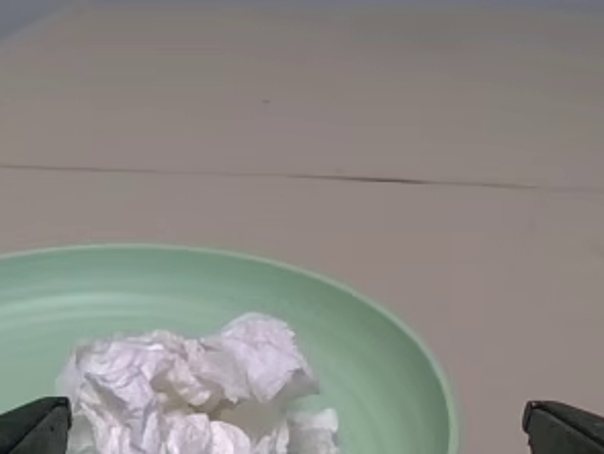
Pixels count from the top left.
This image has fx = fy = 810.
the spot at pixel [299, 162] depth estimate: 462 mm
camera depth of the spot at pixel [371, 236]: 367 mm
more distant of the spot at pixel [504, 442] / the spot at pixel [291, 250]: The spot at pixel [291, 250]
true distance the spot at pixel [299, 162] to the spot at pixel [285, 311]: 225 mm
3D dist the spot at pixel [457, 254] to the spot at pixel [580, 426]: 252 mm
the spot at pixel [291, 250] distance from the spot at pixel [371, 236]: 39 mm
